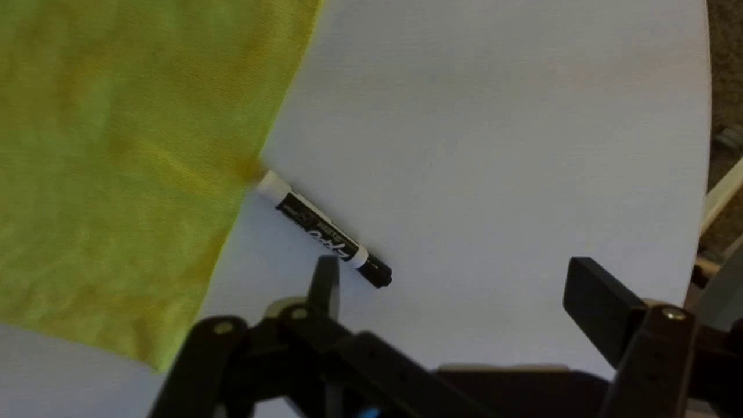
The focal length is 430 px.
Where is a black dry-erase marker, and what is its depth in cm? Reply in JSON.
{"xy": [274, 189], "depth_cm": 27.4}
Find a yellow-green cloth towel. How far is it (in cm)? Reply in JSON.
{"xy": [145, 82], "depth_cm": 25.0}
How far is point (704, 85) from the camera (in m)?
0.274
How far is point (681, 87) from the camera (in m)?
0.274
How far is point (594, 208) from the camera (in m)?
0.311
